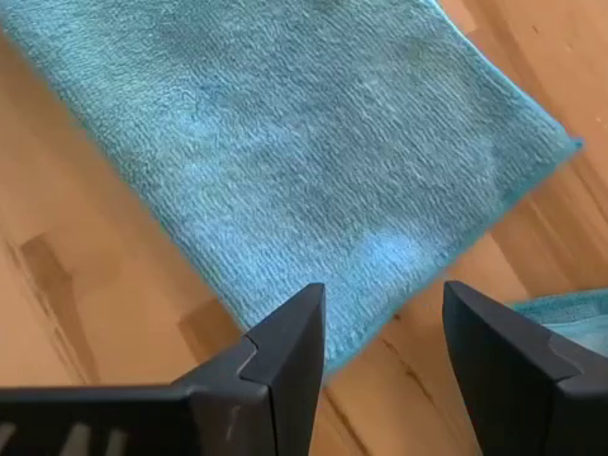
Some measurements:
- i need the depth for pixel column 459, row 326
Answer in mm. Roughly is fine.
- 89mm
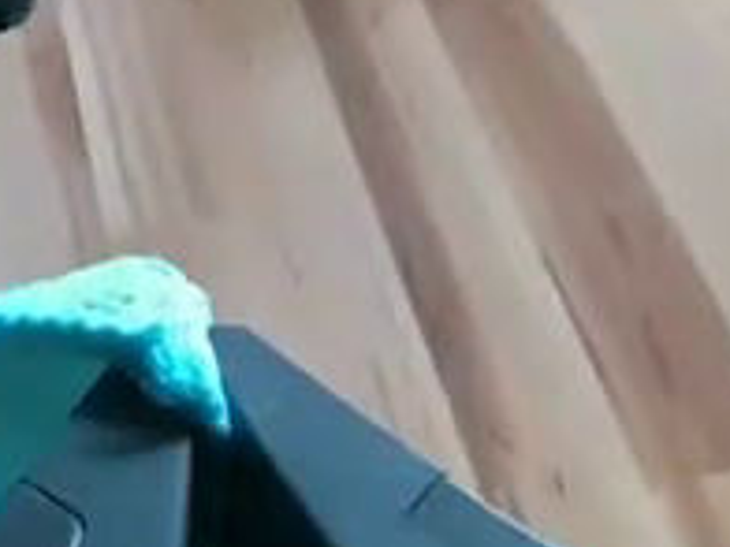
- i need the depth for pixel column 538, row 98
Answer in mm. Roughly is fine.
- 428mm
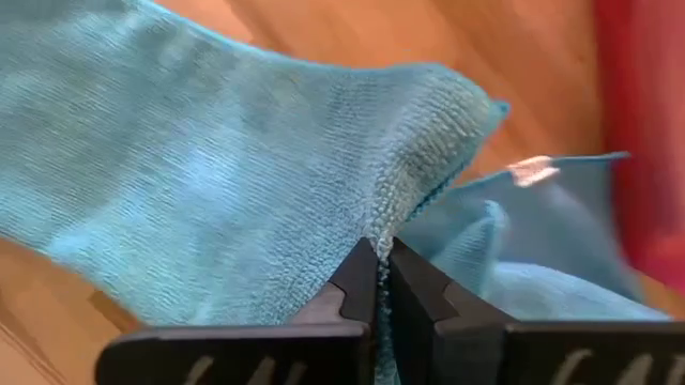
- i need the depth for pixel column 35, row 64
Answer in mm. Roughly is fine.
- 184mm
